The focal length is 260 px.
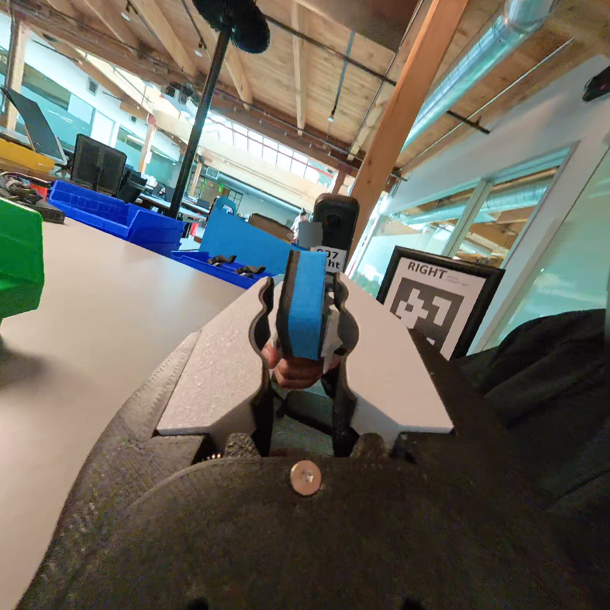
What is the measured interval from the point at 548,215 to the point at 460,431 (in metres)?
2.501

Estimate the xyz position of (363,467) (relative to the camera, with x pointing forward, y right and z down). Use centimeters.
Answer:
(5.1, 1.2, 3.3)

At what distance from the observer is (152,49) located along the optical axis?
483.6 centimetres

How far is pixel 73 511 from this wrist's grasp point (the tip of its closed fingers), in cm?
12.5

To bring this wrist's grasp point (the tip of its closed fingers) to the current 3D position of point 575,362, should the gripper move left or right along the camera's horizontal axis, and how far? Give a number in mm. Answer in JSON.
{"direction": "right", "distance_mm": 271}

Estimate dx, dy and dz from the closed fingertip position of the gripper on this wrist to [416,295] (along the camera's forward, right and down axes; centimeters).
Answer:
(45.8, 26.5, -0.5)

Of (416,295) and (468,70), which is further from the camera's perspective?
(468,70)

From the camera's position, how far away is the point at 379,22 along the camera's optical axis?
1.644 meters

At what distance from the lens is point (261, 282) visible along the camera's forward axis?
122 millimetres

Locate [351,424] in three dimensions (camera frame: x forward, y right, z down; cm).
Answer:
(7.4, 1.3, 3.5)

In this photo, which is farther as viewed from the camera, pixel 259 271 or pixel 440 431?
pixel 259 271

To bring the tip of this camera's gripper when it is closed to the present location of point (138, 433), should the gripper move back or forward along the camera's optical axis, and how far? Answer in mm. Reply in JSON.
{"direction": "back", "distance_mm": 90}

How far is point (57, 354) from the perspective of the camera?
0.210m

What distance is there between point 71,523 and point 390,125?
197.0 cm

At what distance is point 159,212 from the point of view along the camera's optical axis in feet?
12.213

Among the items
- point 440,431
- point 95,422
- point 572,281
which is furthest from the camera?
point 572,281

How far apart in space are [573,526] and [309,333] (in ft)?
0.732

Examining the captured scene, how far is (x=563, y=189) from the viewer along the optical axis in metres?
1.759

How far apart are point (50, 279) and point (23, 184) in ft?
1.123

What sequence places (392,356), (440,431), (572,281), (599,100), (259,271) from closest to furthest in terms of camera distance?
(440,431) < (392,356) < (259,271) < (572,281) < (599,100)

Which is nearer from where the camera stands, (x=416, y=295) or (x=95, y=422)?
(x=95, y=422)

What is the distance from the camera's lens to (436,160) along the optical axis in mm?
4049

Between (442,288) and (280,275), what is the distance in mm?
427

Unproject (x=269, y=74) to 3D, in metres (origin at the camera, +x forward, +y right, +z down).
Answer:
(4.230, -0.586, -3.815)

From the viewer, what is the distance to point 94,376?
205mm

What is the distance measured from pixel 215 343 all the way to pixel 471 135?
445.1cm

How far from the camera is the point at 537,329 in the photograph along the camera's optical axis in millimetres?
320
